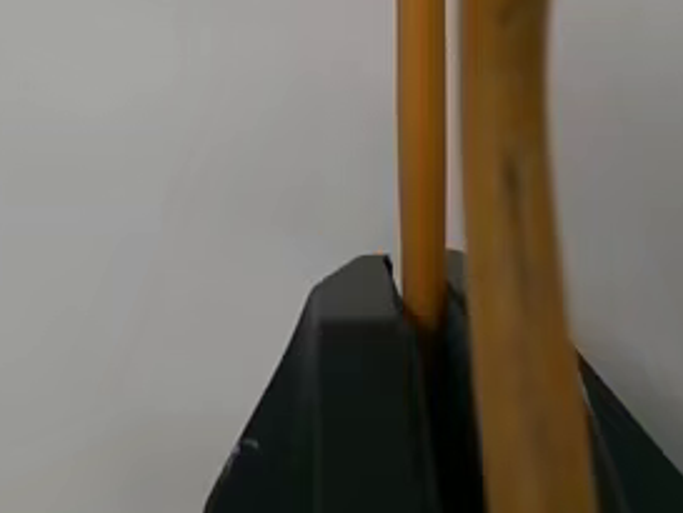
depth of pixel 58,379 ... 12 centimetres
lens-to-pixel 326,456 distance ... 7 centimetres
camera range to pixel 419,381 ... 7 centimetres
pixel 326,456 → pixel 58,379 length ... 6 centimetres
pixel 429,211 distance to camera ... 8 centimetres
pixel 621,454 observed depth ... 7 centimetres
